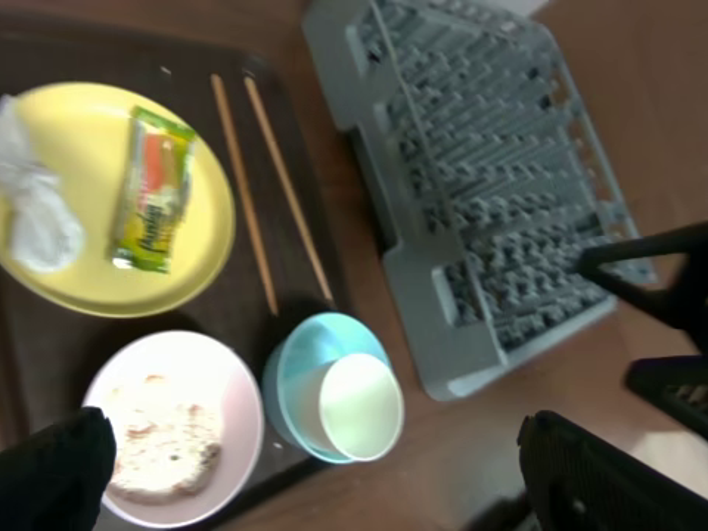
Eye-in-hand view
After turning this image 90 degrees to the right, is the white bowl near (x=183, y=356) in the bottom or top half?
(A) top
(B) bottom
(A)
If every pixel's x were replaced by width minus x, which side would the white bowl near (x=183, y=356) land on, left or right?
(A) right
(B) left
(A)
